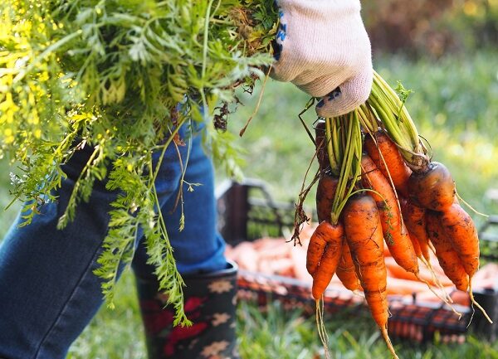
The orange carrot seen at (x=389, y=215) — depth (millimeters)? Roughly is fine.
1175
